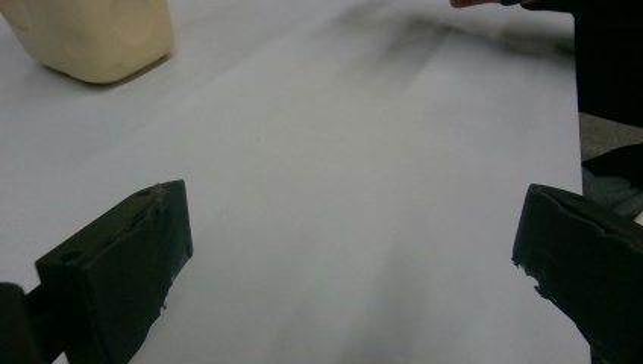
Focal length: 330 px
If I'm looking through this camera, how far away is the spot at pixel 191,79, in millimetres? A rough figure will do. 251 mm
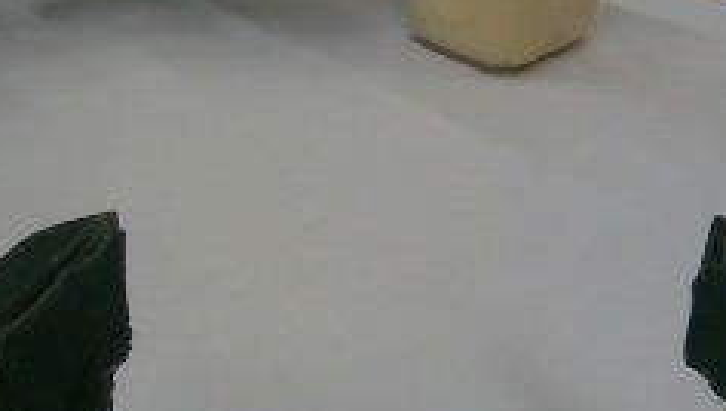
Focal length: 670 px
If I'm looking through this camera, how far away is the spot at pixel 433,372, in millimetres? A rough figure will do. 194 mm
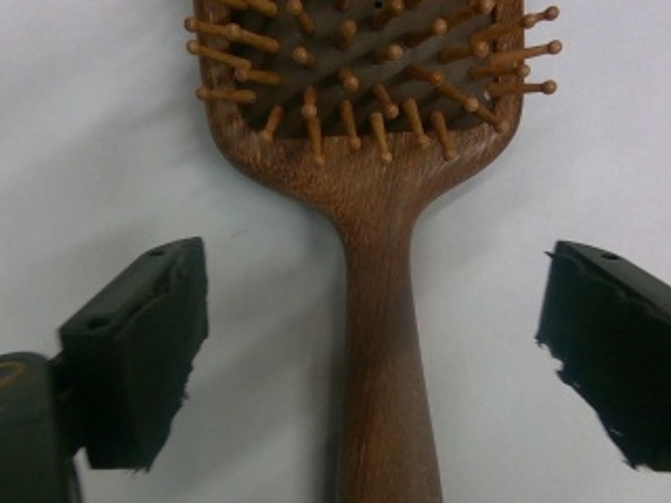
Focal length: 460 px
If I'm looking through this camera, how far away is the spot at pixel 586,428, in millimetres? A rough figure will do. 145 mm
